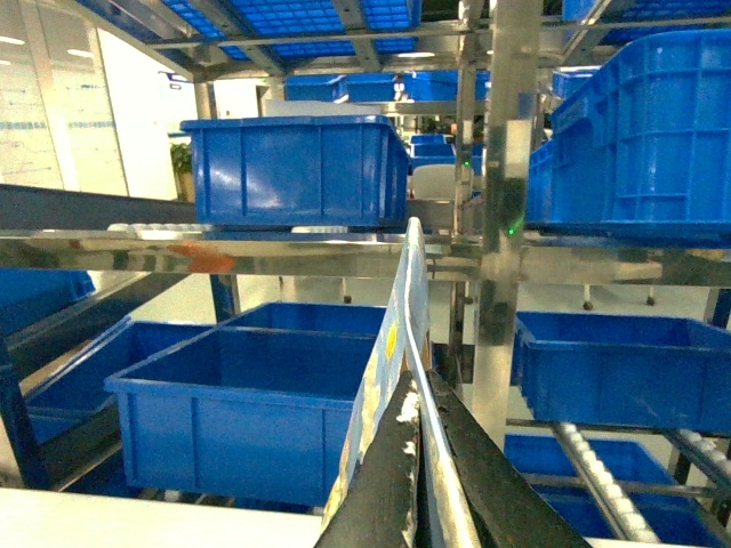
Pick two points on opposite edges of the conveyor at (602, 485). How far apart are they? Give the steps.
True size ≈ 4.4 cm
Endpoints: (591, 494), (613, 478)
Size in pixels = √((613 - 591)² + (494 - 478)²) = 27 px
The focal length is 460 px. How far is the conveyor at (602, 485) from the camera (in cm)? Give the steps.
Depth = focal length · true size / size in pixels = 460 · 4.4 / 27 = 75.0 cm
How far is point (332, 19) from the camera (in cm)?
85.9
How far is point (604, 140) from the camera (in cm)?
46.8
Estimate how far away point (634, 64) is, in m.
0.41
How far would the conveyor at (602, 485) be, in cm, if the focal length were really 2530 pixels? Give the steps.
Depth = focal length · true size / size in pixels = 2530 · 4.4 / 27 = 412.3 cm
